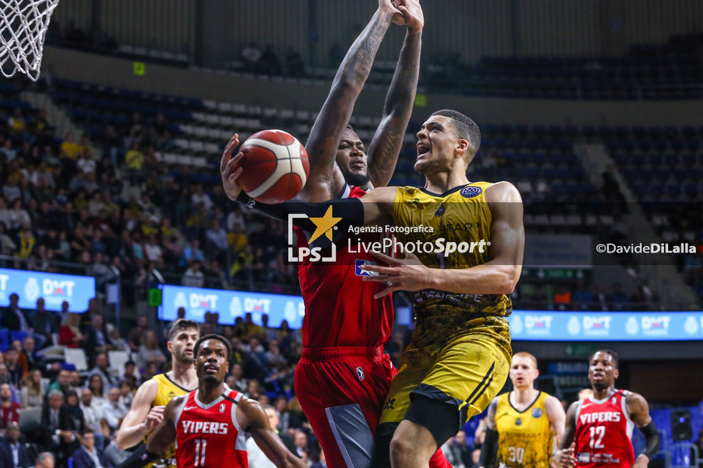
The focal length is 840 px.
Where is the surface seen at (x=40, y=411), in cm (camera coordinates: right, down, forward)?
(-354, 203, 953)

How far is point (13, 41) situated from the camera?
6.07m

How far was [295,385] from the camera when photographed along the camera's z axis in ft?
14.1

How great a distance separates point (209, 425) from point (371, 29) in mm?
2882

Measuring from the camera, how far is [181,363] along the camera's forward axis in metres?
6.73

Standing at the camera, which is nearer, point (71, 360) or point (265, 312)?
point (71, 360)

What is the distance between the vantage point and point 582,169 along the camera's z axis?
895 inches

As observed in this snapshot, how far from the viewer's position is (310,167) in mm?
4106

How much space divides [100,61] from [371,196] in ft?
55.0

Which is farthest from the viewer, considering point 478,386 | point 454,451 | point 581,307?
point 581,307

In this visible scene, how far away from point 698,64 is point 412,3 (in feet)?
74.9

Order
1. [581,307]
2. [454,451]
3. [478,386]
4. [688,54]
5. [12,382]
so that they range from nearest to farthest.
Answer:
[478,386] < [12,382] < [454,451] < [581,307] < [688,54]

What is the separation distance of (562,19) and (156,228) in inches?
616

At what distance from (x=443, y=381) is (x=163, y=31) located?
19.8 meters

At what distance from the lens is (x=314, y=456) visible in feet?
37.4

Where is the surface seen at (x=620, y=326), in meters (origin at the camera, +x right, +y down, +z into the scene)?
(5.99, 2.05, 18.56)

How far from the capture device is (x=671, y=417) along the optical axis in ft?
51.5

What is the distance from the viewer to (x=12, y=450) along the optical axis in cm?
865

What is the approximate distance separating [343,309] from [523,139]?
1978 centimetres

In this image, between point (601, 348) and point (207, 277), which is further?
point (601, 348)

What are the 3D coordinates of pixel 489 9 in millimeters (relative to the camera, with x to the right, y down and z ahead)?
(4210, -6847, 25458)

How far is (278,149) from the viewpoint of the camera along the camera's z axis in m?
3.75

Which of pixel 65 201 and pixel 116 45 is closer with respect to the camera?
pixel 65 201
